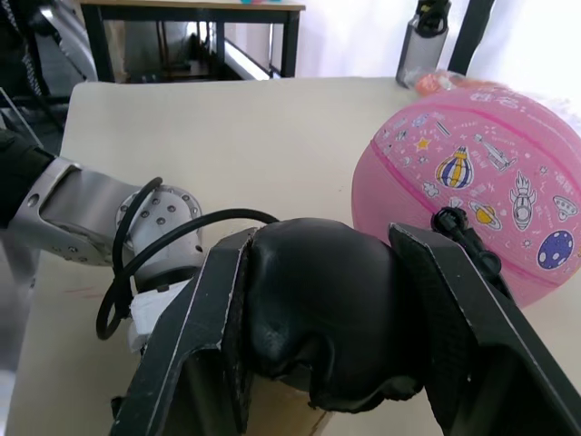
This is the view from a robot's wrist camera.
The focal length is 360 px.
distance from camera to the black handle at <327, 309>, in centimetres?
6.5 centimetres
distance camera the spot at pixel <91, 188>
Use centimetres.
23.7 centimetres
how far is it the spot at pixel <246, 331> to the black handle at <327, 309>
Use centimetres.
1.6 centimetres
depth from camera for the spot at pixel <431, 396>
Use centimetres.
6.9 centimetres
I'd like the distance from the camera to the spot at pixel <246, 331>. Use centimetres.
6.7 centimetres
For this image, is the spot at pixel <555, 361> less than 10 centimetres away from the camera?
yes
